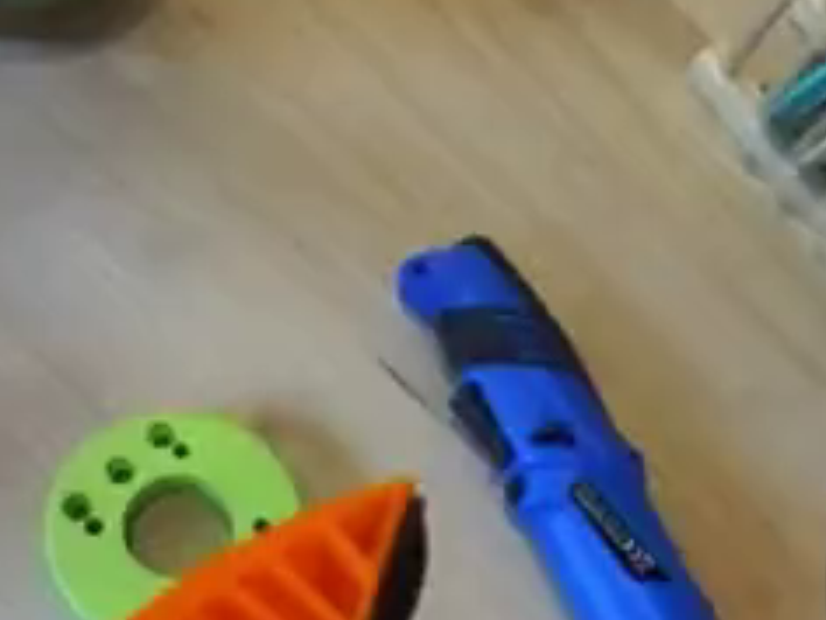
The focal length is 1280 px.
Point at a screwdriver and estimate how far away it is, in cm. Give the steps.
Pixel: (568, 527)
Edge pixels: (523, 534), (641, 466)
Span in the image = √((641 - 523)² + (534 - 466)²) = 136 px
True span ≈ 5.1 cm
Distance from the camera = focal length × true span / span in the image = 1280 × 5.1 / 136 = 48.0 cm
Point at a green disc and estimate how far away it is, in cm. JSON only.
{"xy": [162, 516], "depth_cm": 47.0}
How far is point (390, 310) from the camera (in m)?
0.52
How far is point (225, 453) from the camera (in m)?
0.46
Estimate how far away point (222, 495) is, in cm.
46.1
